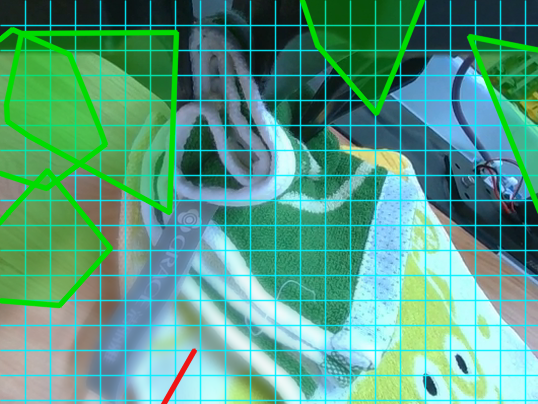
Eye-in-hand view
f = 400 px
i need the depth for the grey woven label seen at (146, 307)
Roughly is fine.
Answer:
11 cm
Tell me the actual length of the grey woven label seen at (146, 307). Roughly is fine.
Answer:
6 cm
